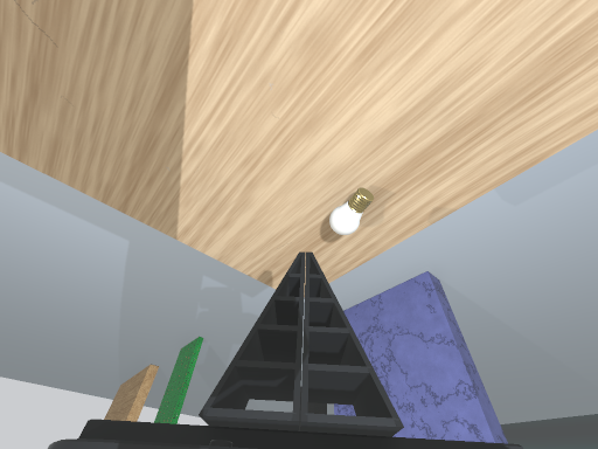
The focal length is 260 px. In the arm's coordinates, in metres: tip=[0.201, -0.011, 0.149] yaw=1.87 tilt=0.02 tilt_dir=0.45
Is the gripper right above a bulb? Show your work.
Bulb: at (350, 213)
Where the gripper would land: (308, 180)
Error right in the picture ≈ 0.027 m
Error up in the picture ≈ -0.013 m
Picture right, in the arm's axes = (cos(yaw), sin(yaw)) = (cos(1.87), sin(1.87)) = (-0.295, 0.956)
Picture up, in the arm's axes = (-sin(yaw), cos(yaw)) = (-0.956, -0.295)
Move = error right × picture right + error up × picture up = 0.027 × (-0.295, 0.956) + (-0.013) × (-0.956, -0.295) = (0.004, 0.030) m
New position = tip + move = (0.201, -0.011) + (0.004, 0.030) = (0.205, 0.019) m
Distance to move = √(0.004² + 0.030²) = 0.030 m
Lined up (within 0.02 m)? 0.030 ≥ 0.02, so no
